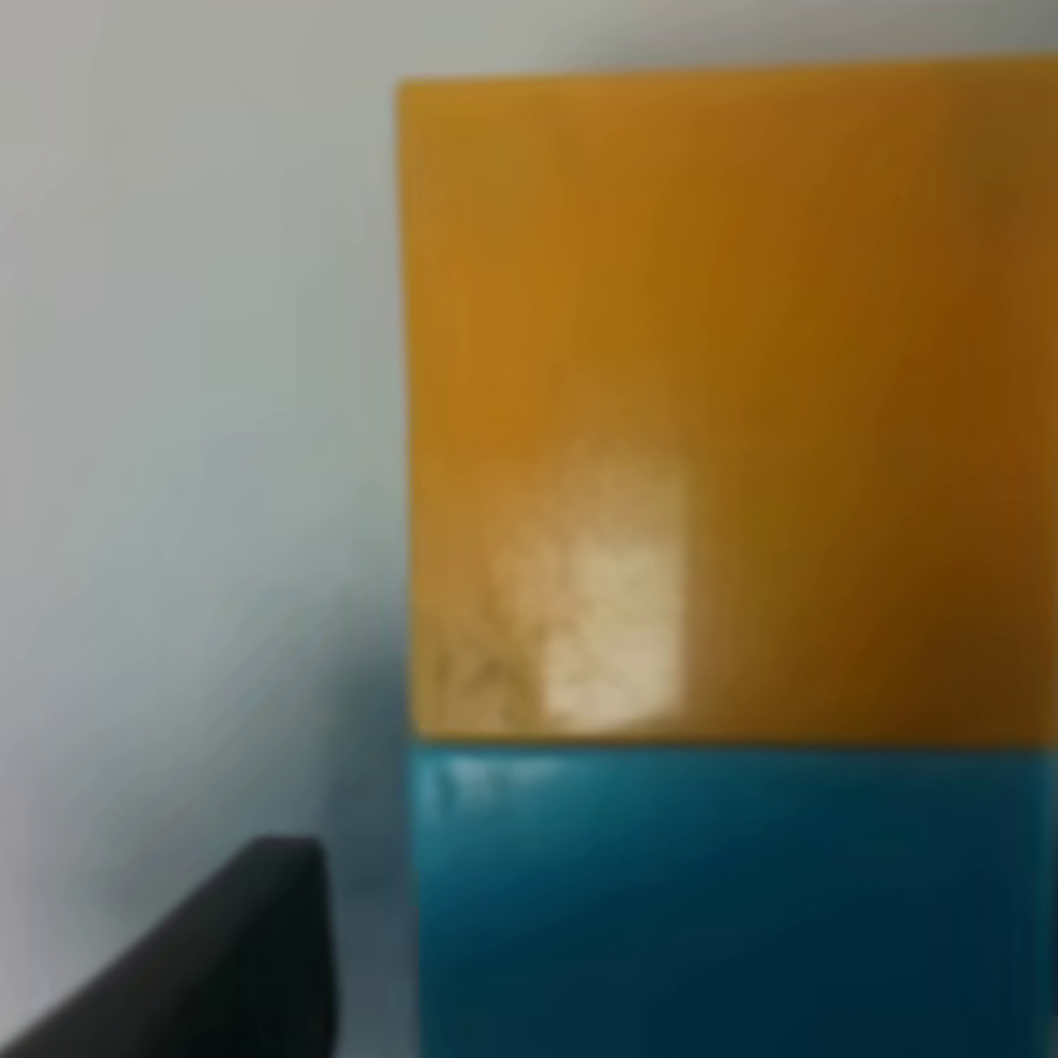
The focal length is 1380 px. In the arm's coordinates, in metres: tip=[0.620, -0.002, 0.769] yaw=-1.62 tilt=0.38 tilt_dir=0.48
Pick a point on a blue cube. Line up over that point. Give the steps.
Blue cube: pixel (728, 893)
Spot straight below the gripper: (669, 889)
Gap right in the picture ≈ 0.008 m
Gap up in the picture ≈ 0.008 m
Picture right, in the arm's axes = (cos(yaw), sin(yaw)) = (cos(-1.62), sin(-1.62)) = (-0.049, -0.999)
Picture up, in the arm's axes = (-sin(yaw), cos(yaw)) = (0.999, -0.049)
Move = gap right · picture right + gap up · picture up = 0.008 · (-0.049, -0.999) + 0.008 · (0.999, -0.049) = (0.008, -0.008) m
Target = tip + move = (0.620, -0.002) + (0.008, -0.008) = (0.628, -0.010) m
Length of the move = √(0.008² + (-0.008)²) = 0.011 m
Already lined up (within 0.02 m)? 0.011 < 0.02, so yes
